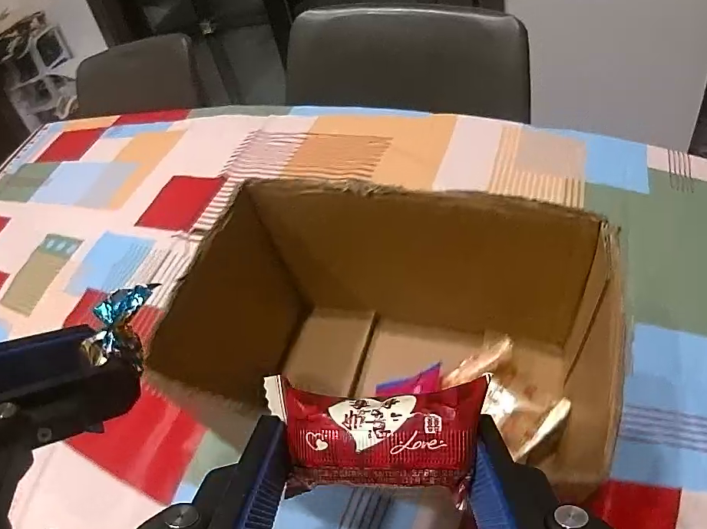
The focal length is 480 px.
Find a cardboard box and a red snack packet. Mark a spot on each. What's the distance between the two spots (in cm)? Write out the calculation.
Cardboard box: at (339, 287), depth ≈ 37.1 cm
Red snack packet: at (404, 440), depth ≈ 10.7 cm
Difference in the image plane ≈ 5.4 cm
Depth difference = 37.1 − 10.7 = 26.4 cm
Straight-line distance = √(difference in the image plane² + depth difference²) = √(5.4² + 26.4²) = 26.9 cm
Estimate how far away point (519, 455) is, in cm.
28.1
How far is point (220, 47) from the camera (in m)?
1.61
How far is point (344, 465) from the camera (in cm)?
10.8
